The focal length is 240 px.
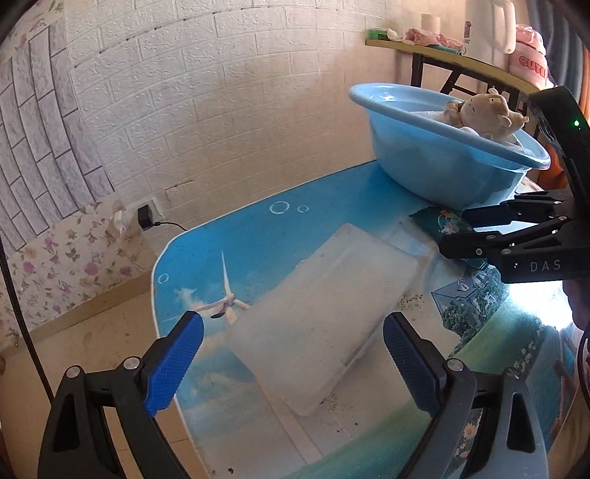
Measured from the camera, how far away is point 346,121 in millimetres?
769

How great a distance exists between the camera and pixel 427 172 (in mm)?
185

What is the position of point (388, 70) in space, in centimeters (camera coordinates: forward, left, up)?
(68.5, -35.4, 64.6)

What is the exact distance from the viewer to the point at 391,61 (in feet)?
2.163

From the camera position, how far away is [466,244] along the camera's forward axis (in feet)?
0.452

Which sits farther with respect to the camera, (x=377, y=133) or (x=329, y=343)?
(x=377, y=133)

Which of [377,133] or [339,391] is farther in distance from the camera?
[377,133]

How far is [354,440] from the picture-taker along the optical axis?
0.289 ft

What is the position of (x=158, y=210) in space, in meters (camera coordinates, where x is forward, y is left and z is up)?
(0.652, 0.426, 0.094)

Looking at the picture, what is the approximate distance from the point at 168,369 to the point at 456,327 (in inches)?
6.57

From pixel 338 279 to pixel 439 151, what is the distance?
5.35 inches

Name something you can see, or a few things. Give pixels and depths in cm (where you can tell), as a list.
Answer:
- white kettle (488, 20)
- side table (445, 53)
- brick wall (252, 86): 55.4 cm
- black plug (144, 217): 58.3 cm

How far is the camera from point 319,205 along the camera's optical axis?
0.226 m

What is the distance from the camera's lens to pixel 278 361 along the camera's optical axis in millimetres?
101

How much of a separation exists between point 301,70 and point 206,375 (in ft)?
2.461

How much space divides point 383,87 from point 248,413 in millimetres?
385

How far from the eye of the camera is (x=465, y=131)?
122 mm

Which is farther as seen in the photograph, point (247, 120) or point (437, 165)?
point (247, 120)
